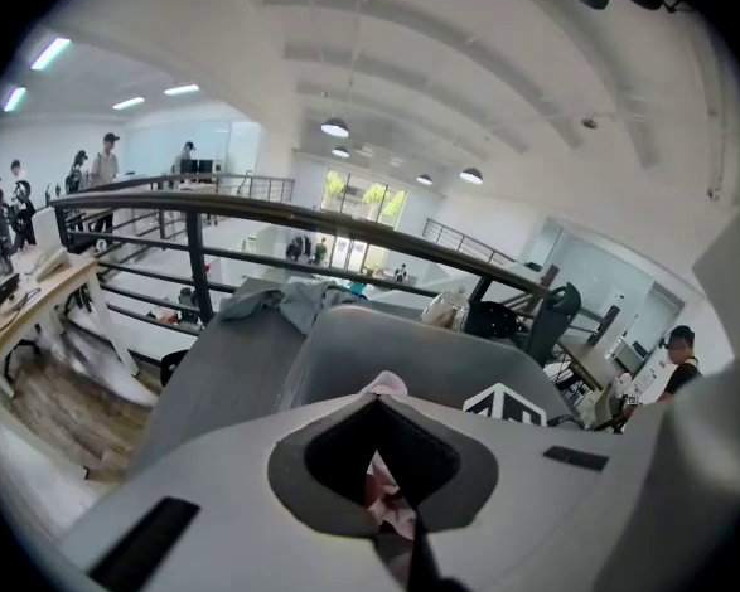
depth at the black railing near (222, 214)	0.59 meters
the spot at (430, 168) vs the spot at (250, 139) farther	the spot at (430, 168)
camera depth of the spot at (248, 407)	0.28 meters
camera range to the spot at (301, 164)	5.28 meters
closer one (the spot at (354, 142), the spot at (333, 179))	the spot at (354, 142)
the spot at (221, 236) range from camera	2.77 meters
